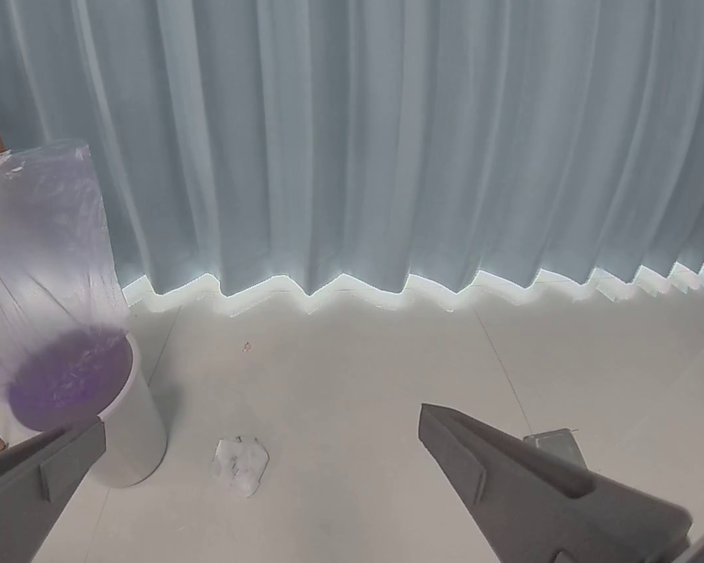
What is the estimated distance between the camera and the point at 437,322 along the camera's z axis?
936 millimetres

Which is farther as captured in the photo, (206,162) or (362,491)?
(206,162)

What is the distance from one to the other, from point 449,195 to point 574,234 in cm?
43.2

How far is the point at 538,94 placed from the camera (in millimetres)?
687

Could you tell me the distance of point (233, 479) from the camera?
528 millimetres

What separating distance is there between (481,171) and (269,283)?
0.66 m

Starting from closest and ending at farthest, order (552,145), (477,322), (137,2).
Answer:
(137,2), (552,145), (477,322)

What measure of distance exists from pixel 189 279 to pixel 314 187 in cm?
48.2

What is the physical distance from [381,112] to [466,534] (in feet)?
2.68

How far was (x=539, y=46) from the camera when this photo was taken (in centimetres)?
62.2

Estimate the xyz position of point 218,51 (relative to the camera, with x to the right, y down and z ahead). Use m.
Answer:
(-0.247, -0.462, 0.562)

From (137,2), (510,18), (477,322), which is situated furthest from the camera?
(477,322)

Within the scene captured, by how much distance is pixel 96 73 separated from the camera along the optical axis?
0.51m

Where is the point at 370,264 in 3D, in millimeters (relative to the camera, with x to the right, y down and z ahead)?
(53, -47, 973)

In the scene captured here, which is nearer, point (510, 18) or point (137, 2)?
point (137, 2)

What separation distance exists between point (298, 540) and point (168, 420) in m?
0.35

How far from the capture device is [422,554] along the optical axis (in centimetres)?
48.2

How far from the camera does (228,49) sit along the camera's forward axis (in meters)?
0.57

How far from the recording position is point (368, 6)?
56.1cm

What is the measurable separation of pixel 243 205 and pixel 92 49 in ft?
1.65

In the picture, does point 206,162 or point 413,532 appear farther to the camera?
point 206,162

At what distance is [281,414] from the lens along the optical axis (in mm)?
676

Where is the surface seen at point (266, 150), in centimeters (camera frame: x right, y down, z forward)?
(-19.3, -31.0, 75.5)
